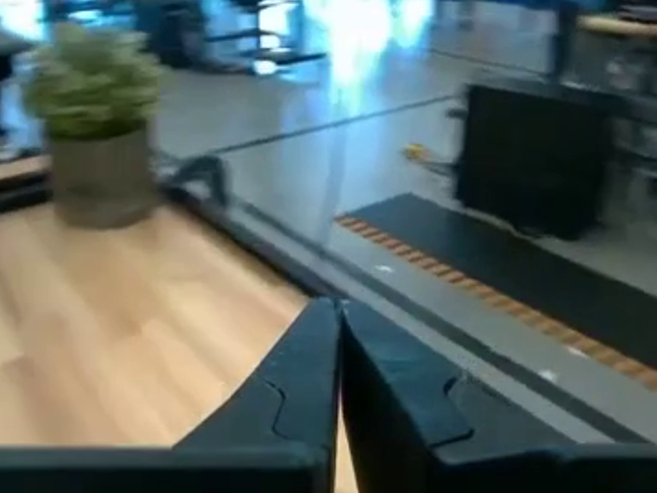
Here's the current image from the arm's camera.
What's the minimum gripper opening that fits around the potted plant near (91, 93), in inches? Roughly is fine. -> 5 inches
